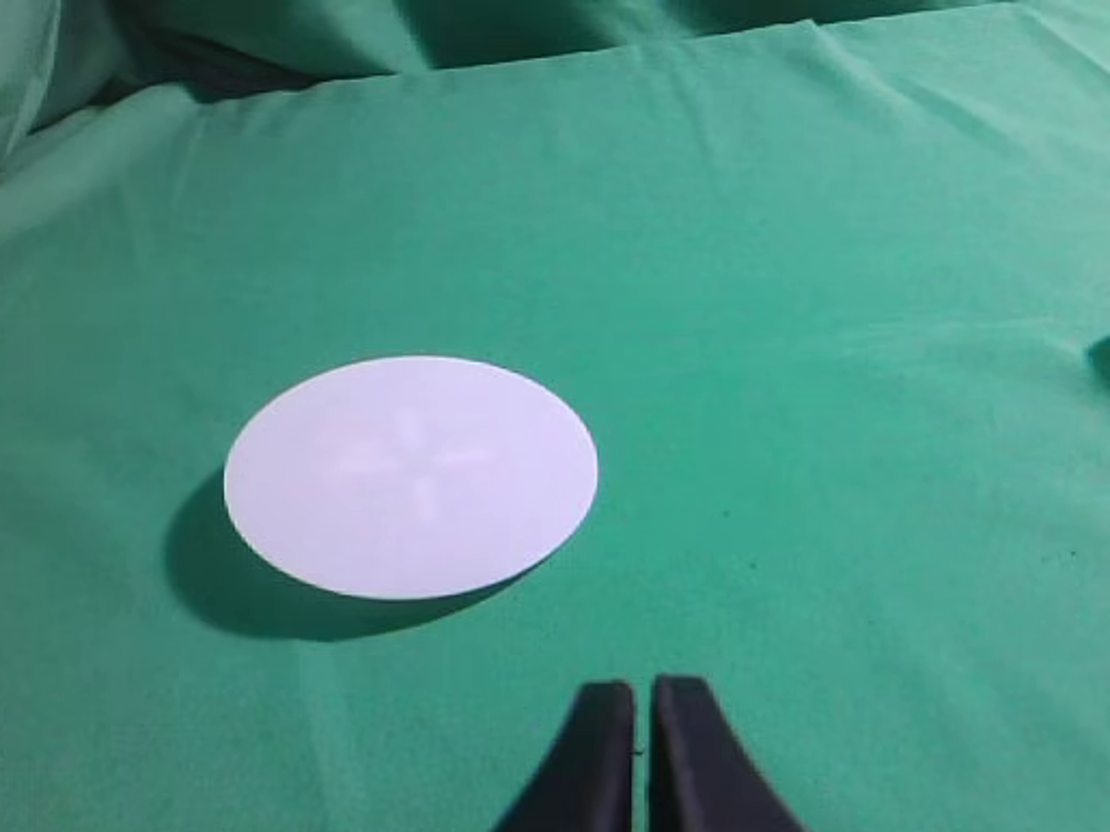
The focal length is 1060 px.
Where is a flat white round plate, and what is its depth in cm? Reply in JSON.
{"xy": [408, 477], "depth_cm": 34.6}
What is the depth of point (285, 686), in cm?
29.2
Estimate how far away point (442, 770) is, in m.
0.27
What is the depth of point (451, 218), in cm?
50.8
